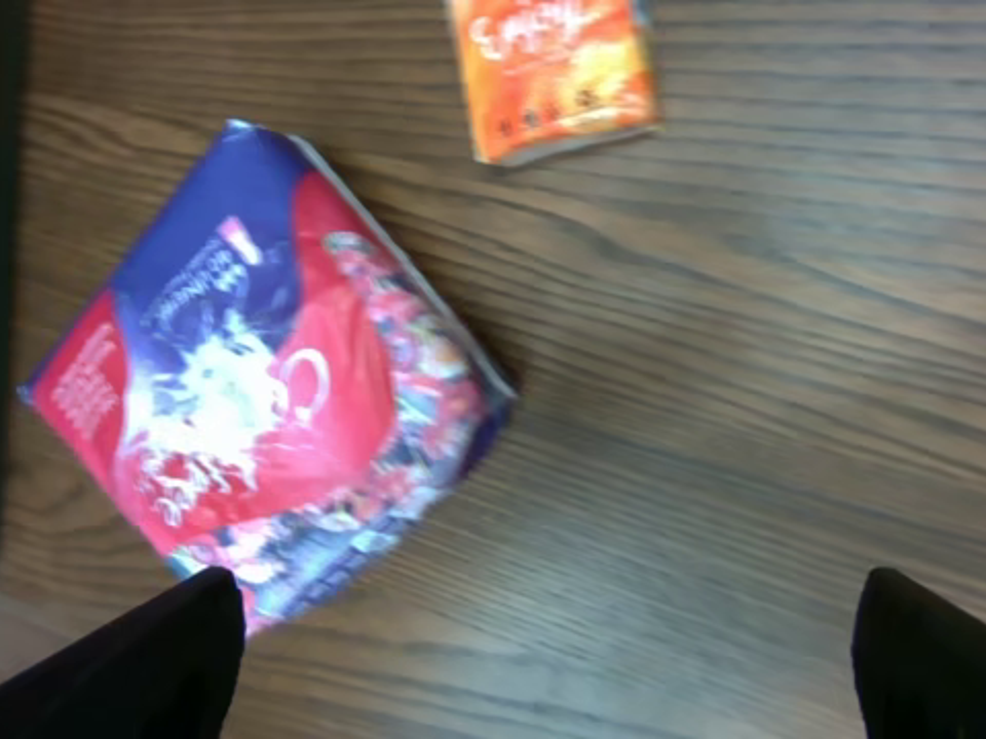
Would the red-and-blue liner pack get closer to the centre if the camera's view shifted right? no
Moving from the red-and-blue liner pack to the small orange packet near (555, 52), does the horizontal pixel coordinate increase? yes
